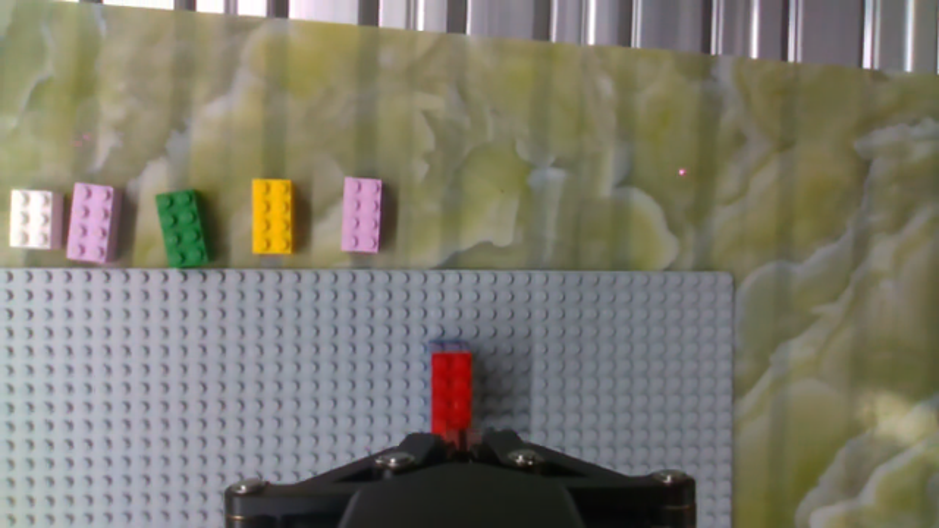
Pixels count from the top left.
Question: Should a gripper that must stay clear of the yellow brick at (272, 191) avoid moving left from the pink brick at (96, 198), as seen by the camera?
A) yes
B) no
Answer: B)

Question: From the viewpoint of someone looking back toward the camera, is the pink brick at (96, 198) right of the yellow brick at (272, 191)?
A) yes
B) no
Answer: A)

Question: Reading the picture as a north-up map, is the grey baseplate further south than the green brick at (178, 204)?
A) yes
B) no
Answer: A)

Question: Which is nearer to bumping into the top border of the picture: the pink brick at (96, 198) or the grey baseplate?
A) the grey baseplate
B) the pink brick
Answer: B)

